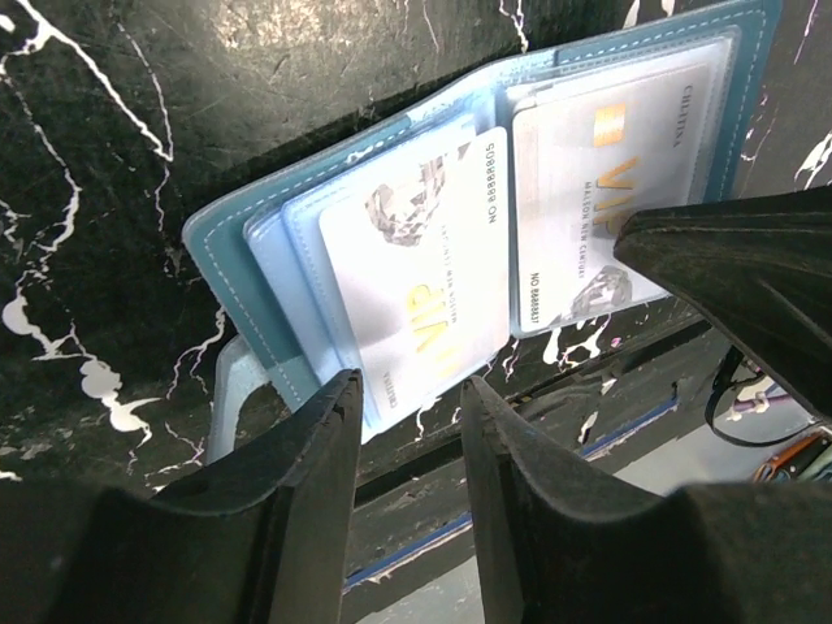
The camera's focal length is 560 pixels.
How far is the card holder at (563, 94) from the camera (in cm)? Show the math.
Real span ~ 15.5 cm
Opposite edges: (246, 339), (755, 93)
Span in pixels = sqrt((755 - 246)**2 + (339 - 93)**2) = 565 px
Distance from the camera = focal length * real span / span in pixels = 560 * 15.5 / 565 = 15.4 cm
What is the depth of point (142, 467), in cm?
16.4
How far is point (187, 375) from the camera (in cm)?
15.2
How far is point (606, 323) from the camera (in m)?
0.257
